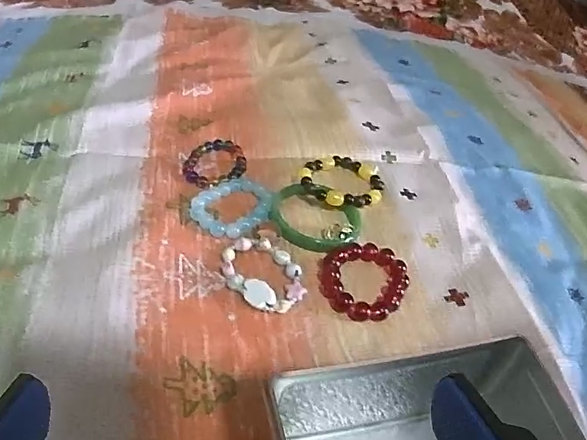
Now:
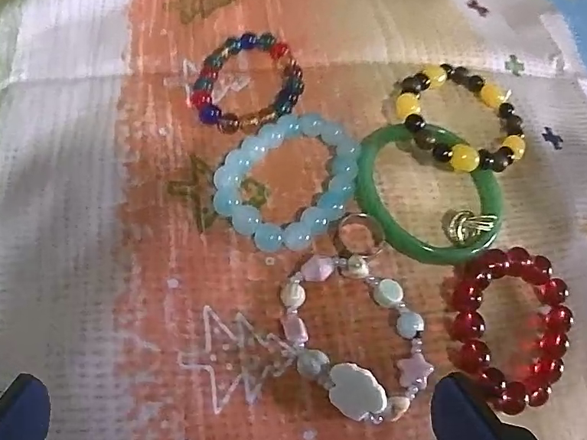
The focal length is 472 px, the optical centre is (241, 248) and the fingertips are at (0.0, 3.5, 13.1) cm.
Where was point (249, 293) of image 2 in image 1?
[205, 252]
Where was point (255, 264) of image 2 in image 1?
[209, 241]
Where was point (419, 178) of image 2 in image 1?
[309, 211]
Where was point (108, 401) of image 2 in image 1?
[124, 284]
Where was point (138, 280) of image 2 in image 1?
[147, 238]
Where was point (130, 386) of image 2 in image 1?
[136, 280]
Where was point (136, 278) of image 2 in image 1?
[146, 237]
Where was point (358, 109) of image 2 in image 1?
[277, 179]
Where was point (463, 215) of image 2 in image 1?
[334, 227]
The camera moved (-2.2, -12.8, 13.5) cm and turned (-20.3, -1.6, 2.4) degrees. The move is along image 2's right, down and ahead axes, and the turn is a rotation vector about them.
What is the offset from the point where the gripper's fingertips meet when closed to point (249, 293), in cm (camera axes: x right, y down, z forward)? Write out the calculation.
In image 1: (205, 252)
Lens distortion: small
Corrected for the turn = (205, 252) rotated by (20.3, 1.6, -2.4) degrees = (213, 80)
Parallax in y = 80 - 293 = -213 px
Pixels from centre = 80 - 248 = -168 px
Depth = (focal length * move down - pixels from centre * move ahead) / parallax = (472 * (-12.8) - (-168) * 13.5) / (-213) = (-6041.6 - (-2268)) / (-213) = -3773.6 / (-213) = 17.7 cm
Right of the camera = (x - centre x) * depth / focal length = (249 - 241) * 17.7 / 472 = 0.3 cm
Down from the camera = (y - centre y) * depth / focal length = (293 - 248) * 17.7 / 472 = 1.7 cm
From the fingertips = (right, down, depth) - fingertips = (0.3, 1.7, 17.7) - (0.0, 3.5, 13.1) = (0.3, -1.8, 4.6) cm
Between the fingers? no
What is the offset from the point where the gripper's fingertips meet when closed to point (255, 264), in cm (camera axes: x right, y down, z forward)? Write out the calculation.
In image 1: (209, 241)
Lens distortion: small
Corrected for the turn = (209, 241) rotated by (20.3, 1.6, -2.4) degrees = (217, 67)
Parallax in y = 67 - 264 = -197 px
Pixels from centre = 67 - 248 = -181 px
Depth = (focal length * move down - pixels from centre * move ahead) / parallax = (472 * (-12.8) - (-181) * 13.5) / (-197) = (-6041.6 - (-2443.5)) / (-197) = -3598.1 / (-197) = 18.3 cm
Right of the camera = (x - centre x) * depth / focal length = (255 - 241) * 18.3 / 472 = 0.5 cm
Down from the camera = (y - centre y) * depth / focal length = (264 - 248) * 18.3 / 472 = 0.6 cm
From the fingertips = (right, down, depth) - fingertips = (0.5, 0.6, 18.3) - (0.0, 3.5, 13.1) = (0.5, -2.9, 5.2) cm
Between the fingers? no
